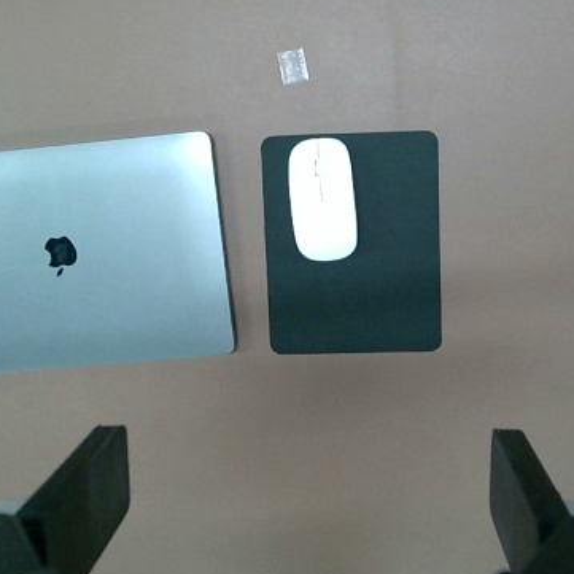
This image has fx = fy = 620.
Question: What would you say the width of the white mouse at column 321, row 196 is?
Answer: ~5.6 centimeters

